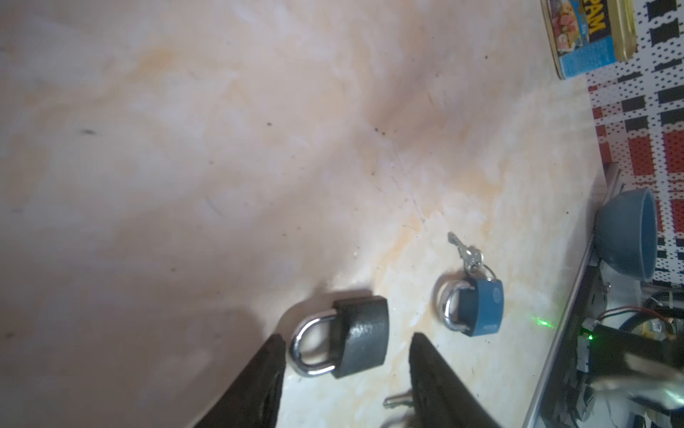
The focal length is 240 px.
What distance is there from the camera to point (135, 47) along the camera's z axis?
0.080 m

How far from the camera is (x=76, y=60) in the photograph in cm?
7.3

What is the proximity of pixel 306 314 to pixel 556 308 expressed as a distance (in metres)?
0.301

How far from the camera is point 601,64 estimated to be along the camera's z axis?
0.246 meters

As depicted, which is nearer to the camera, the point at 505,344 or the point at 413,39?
the point at 413,39

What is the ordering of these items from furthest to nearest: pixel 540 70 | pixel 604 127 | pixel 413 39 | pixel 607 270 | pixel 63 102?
1. pixel 604 127
2. pixel 607 270
3. pixel 540 70
4. pixel 413 39
5. pixel 63 102

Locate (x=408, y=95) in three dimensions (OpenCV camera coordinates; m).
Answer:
(0.037, -0.066, 0.147)

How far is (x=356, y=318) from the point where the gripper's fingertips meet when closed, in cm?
1.8

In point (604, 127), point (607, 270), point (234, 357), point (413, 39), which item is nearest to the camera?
point (234, 357)

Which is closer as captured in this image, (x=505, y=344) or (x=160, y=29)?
(x=160, y=29)

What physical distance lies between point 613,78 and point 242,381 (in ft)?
1.836

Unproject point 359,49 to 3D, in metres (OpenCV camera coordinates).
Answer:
(0.007, -0.081, 0.128)

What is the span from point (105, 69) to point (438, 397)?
137 mm

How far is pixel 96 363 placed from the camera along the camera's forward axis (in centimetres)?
7.5

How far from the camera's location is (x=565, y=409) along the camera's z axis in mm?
249

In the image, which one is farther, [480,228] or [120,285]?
[480,228]

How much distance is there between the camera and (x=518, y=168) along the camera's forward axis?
0.221 m

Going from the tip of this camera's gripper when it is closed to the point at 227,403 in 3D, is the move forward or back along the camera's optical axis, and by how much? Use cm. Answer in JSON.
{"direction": "back", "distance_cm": 3.2}

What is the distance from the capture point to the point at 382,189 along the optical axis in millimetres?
136

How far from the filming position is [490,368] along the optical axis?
19.5 centimetres

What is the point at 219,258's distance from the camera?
0.093 m

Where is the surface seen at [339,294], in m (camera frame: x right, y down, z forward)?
(-0.004, 0.039, 0.121)

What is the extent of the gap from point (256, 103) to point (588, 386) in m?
0.384

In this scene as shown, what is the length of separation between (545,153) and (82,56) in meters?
0.340

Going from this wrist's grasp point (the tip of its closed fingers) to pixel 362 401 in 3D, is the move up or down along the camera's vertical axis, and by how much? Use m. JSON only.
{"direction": "down", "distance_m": 0.044}

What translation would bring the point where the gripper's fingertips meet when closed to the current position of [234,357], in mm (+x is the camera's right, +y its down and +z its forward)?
(-44, 3, 2)

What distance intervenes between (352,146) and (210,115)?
6.5 centimetres
